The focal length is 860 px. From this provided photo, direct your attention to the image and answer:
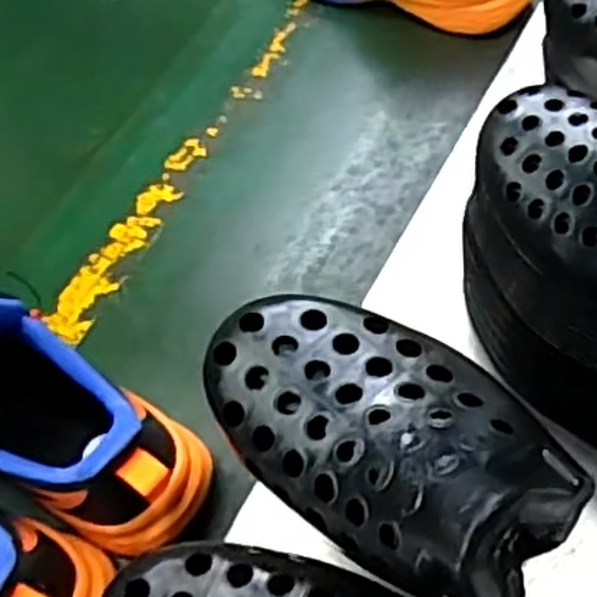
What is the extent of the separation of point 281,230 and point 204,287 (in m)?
0.068

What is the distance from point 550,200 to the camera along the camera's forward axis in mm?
384

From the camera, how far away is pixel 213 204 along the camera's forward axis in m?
0.630

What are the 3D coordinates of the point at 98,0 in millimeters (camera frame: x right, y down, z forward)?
(-162, -245, 767)

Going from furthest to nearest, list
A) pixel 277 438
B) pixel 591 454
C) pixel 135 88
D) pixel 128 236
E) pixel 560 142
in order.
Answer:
pixel 135 88 → pixel 128 236 → pixel 591 454 → pixel 560 142 → pixel 277 438

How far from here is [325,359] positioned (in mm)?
315

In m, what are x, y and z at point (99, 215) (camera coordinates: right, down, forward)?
(-0.140, -0.057, 0.650)

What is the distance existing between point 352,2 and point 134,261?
0.281 meters

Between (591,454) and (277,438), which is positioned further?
(591,454)

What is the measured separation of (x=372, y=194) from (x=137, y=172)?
18.0 centimetres

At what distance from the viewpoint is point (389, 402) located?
0.297 m

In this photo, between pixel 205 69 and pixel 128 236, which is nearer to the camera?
pixel 128 236

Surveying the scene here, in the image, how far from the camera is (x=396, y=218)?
592mm

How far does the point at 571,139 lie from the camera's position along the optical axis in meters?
0.388

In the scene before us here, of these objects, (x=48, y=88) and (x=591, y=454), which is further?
(x=48, y=88)

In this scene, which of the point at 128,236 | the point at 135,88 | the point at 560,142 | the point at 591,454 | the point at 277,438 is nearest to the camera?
the point at 277,438

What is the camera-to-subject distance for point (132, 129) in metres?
0.684

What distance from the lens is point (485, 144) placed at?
41.8 centimetres

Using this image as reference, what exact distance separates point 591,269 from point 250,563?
0.193m

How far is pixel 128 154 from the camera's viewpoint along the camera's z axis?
0.675m

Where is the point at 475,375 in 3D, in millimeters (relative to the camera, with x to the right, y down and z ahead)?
(67, 29, 317)

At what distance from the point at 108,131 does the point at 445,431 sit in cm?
47.1

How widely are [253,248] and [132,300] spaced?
0.285 ft
